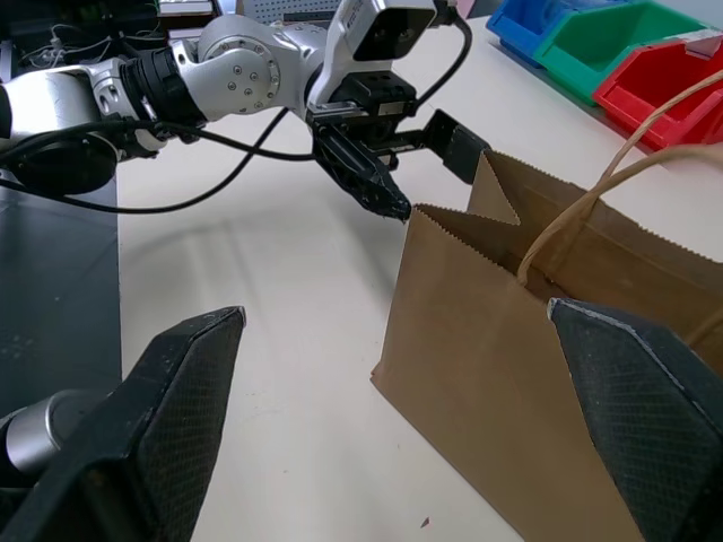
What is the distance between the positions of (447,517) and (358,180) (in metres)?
0.193

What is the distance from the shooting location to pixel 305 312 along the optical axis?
0.333 metres

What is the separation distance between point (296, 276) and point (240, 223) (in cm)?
7.9

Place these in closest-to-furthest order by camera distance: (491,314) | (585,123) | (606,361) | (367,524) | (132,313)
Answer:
(606,361) → (491,314) → (367,524) → (132,313) → (585,123)

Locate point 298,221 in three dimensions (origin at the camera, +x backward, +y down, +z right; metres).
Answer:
(-0.391, -0.043, -0.050)

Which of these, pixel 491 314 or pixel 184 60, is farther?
pixel 184 60

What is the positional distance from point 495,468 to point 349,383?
0.103 meters

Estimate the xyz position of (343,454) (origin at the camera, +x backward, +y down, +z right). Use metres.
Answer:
(-0.266, 0.110, -0.007)

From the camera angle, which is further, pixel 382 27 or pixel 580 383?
pixel 382 27

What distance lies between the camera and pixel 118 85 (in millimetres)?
294

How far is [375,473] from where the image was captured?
0.258m

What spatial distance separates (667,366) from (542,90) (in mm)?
617

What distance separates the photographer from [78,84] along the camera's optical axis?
0.985 ft

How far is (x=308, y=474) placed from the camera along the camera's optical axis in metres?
0.259

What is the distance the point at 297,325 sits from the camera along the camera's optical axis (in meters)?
0.325

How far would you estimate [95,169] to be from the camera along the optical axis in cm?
30.8

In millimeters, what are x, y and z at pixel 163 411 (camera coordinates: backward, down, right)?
(-62, 20, -27)

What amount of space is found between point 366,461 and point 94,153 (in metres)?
0.268

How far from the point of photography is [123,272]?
35.4cm

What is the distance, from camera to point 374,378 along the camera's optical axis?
11.65 inches

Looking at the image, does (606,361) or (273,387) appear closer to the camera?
(606,361)

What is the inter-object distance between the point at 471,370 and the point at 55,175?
0.294 metres

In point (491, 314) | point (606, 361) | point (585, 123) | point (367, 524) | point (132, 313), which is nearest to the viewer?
point (606, 361)
